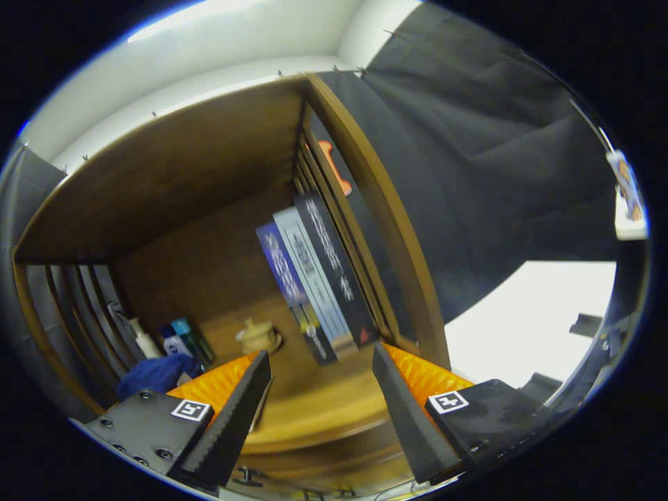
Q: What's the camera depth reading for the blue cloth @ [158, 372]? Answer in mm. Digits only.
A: 222
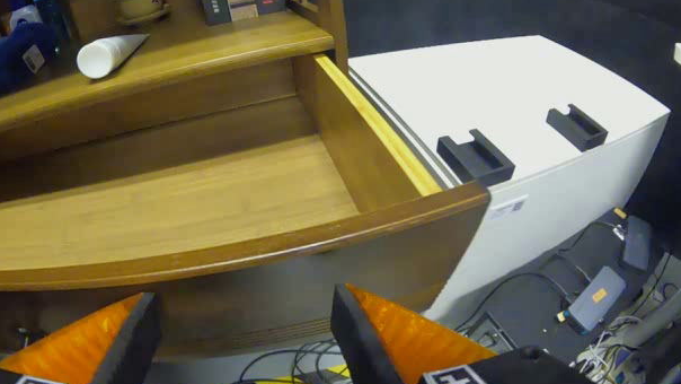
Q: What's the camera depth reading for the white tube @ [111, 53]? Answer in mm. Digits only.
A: 263
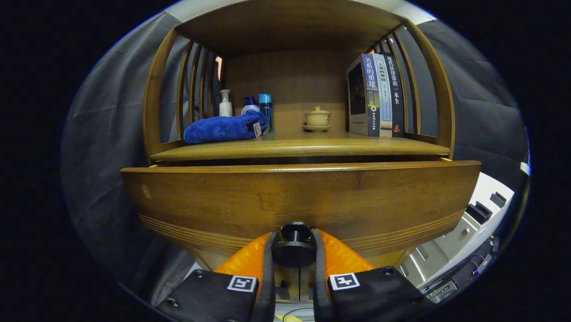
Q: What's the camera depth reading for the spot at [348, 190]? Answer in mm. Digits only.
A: 134
